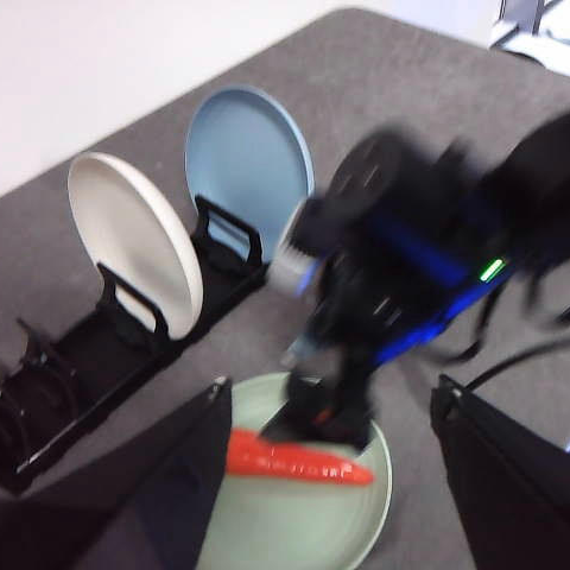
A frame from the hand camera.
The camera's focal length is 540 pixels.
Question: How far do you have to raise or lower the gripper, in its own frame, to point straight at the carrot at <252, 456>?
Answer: The TCP, moving up or down in the gripper frame to center on the carrot at <252, 456>, needs to go 23.5 cm down.

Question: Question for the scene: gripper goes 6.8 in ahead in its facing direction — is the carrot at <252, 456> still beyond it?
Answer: yes

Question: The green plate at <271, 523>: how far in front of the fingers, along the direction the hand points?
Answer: Still 26.2 cm.

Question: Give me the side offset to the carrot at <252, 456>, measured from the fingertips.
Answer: Just about 7.3 cm left.

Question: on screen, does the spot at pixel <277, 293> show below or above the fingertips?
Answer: In the image, the spot at pixel <277, 293> is above the fingertips.

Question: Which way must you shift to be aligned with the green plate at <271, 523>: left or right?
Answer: The answer is left.

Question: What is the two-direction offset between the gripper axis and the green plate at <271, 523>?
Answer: It's 5.5 cm left and 28.5 cm down in the gripper's frame.

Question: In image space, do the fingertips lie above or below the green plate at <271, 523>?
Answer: The fingertips appear above the green plate at <271, 523> in the image.

